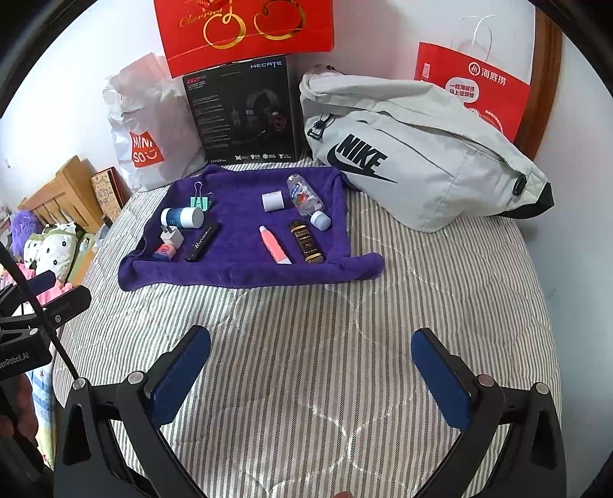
Prompt: In this picture, how far from the camera is the pink tube located at (x=275, y=244)?
Response: 31.9 centimetres from the camera.

Prompt: Tell me the distance from the camera to pixel (x=378, y=364).
Response: Depth: 23.4 centimetres.

Prompt: What's farther from the viewpoint: pixel (x=274, y=381) or pixel (x=258, y=274)?
Response: That would be pixel (x=258, y=274).

Prompt: Which is at a greater distance from the camera, the purple towel located at (x=245, y=274) or pixel (x=410, y=240)?
Response: I think pixel (x=410, y=240).

Prompt: checking depth order, pixel (x=346, y=74) or pixel (x=484, y=181) nearer the camera?
Response: That would be pixel (x=484, y=181).

Prompt: In three-dimensional space, how far apart are the purple towel located at (x=245, y=274) and the pink tube located at (x=275, y=244)?
Response: It comes to 6.3 centimetres.

Prompt: Is it the dark brown tube located at (x=306, y=241) or pixel (x=363, y=273) that's farther from the camera?
Response: I think the dark brown tube located at (x=306, y=241).

Prompt: How far does the dark brown tube located at (x=306, y=241) sit from pixel (x=484, y=181)?
Response: About 25.2 centimetres apart.

